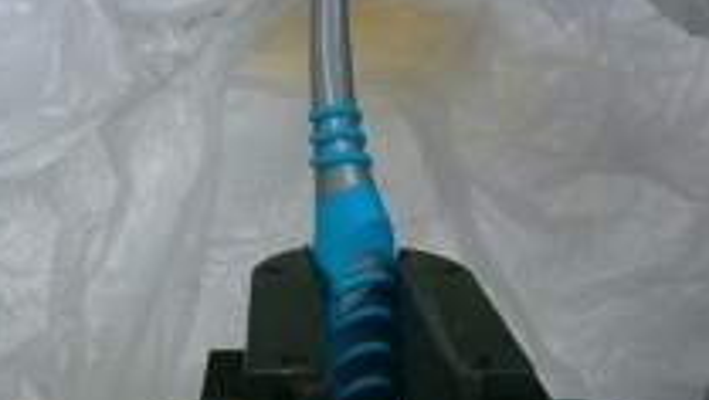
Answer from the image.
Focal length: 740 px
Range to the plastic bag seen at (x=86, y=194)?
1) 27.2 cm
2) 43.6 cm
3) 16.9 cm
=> 3) 16.9 cm
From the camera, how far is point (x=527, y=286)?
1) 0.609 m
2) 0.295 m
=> 2) 0.295 m
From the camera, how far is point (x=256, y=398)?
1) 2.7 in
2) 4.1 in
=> 1) 2.7 in
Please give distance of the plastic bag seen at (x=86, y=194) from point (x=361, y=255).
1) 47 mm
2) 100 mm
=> 2) 100 mm
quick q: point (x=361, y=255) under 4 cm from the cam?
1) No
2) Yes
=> 1) No
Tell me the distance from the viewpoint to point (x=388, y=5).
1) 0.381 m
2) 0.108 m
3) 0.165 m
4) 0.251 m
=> 1) 0.381 m
